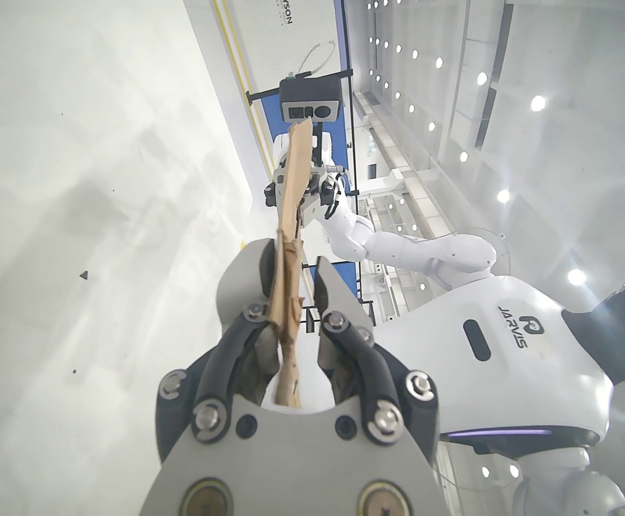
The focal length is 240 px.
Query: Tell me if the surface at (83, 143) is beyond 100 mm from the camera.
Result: Yes.
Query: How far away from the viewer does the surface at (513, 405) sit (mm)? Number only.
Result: 299
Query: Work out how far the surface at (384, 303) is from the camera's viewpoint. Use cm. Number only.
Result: 522.9
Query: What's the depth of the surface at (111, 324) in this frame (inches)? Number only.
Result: 9.0
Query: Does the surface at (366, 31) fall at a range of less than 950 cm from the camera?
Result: Yes.
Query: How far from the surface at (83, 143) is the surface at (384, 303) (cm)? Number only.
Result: 555.1
